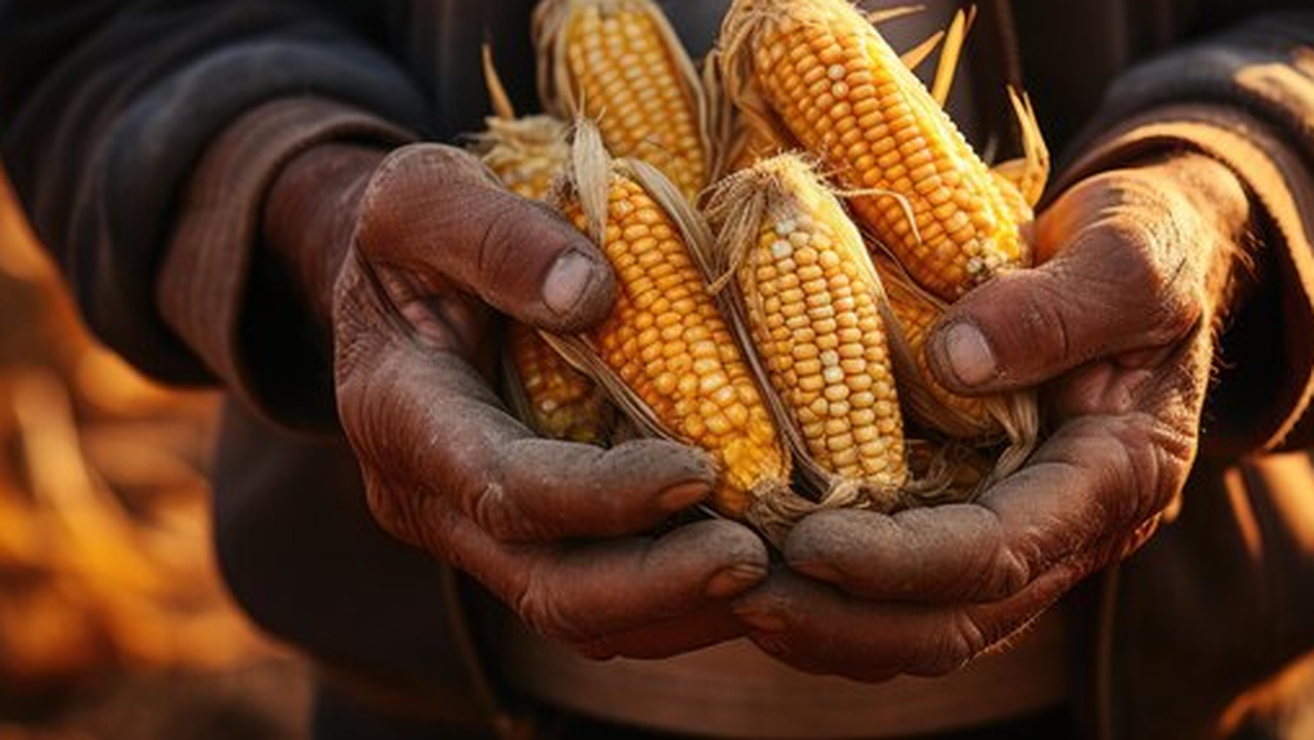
The span of the corn cob @ (671, 329) from edge to edge is 36 millimetres.
A ruler laid along the corn cob @ (671, 329) would read about 108 millimetres.
